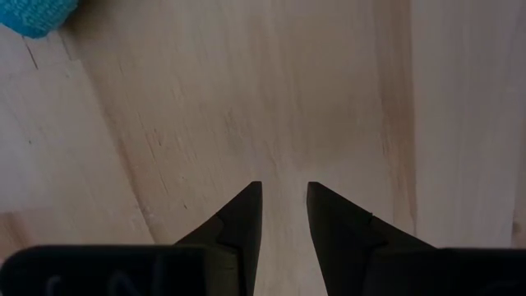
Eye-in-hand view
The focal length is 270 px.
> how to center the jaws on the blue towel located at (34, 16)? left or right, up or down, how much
left 3.5 inches, up 2.6 inches
